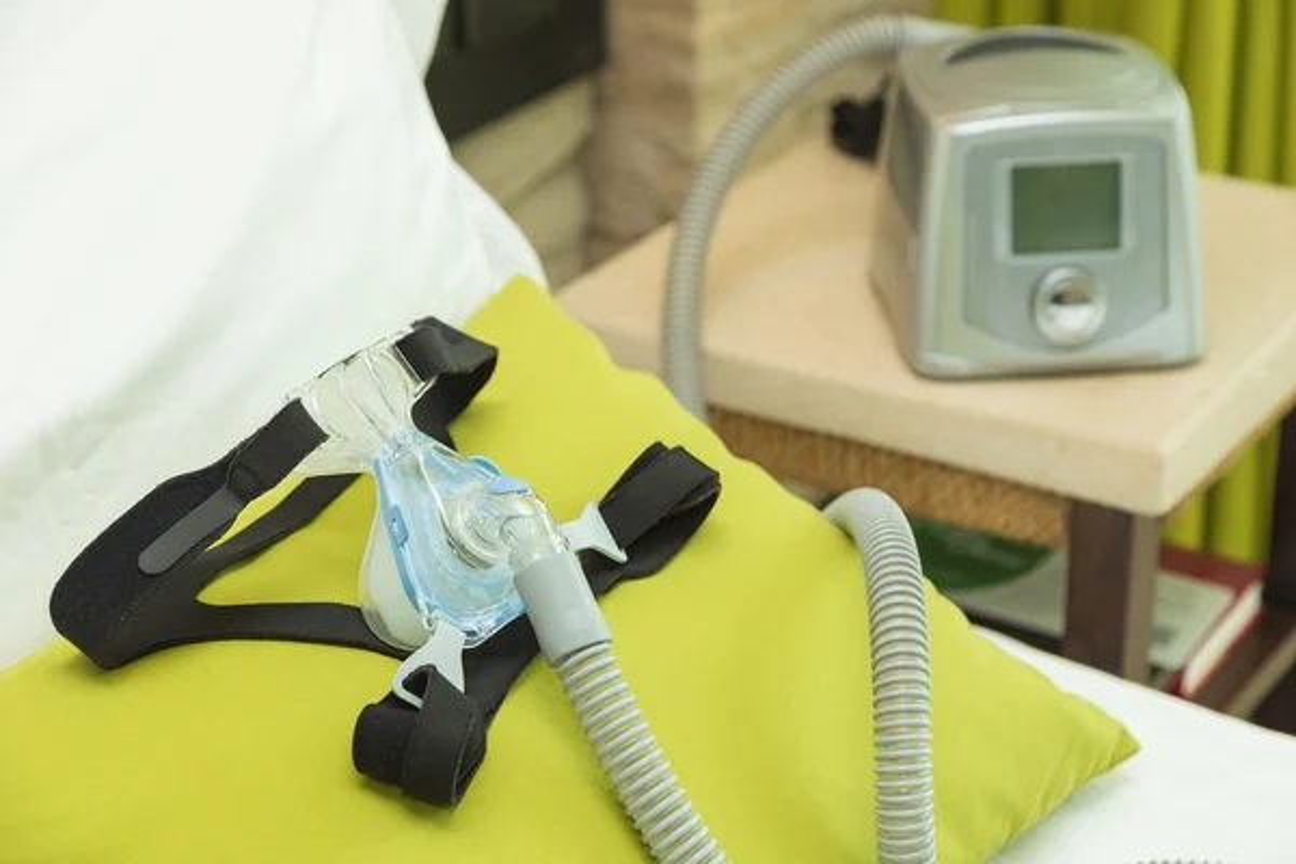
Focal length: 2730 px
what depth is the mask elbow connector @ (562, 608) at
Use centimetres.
94 centimetres
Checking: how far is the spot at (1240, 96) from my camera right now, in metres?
1.89 metres
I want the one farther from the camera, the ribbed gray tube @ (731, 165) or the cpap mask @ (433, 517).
the ribbed gray tube
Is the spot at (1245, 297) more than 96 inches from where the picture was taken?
no
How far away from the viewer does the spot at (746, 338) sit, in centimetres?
151 centimetres
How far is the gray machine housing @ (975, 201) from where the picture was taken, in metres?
1.42 metres
